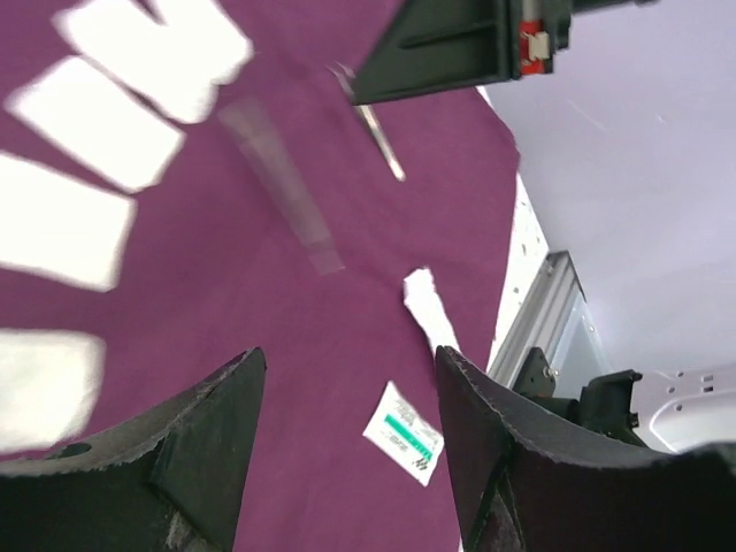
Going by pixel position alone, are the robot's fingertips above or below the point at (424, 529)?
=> above
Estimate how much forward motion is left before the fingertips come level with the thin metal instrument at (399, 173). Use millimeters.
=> 270 mm
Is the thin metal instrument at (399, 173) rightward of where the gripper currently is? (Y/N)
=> Y
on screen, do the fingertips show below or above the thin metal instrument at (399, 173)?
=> below
